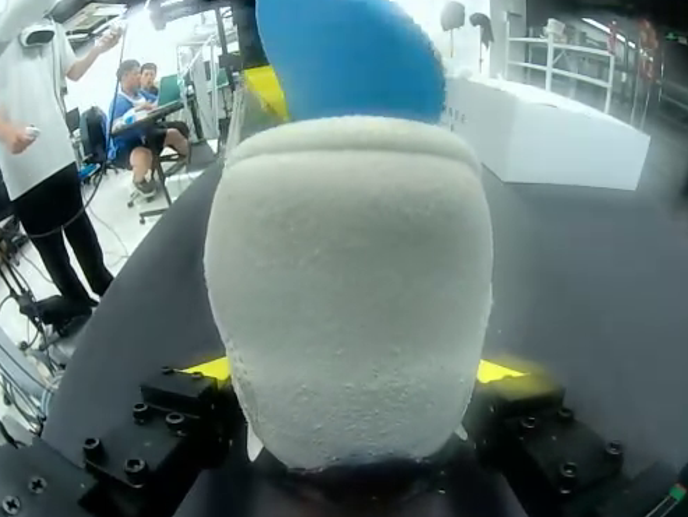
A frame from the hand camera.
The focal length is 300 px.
<question>The spot at <196, 80> — depth (inches)? Answer in a sentence.</question>
<answer>It's 62 in away.</answer>
<question>Are the camera and the spot at <532, 83> more than 70 in apart? (yes/no)</question>
<answer>Yes.</answer>
<question>From the camera, how far is the spot at <504, 361> (inches)? Tell me briefly.</question>
<answer>Looks like 5 in.</answer>
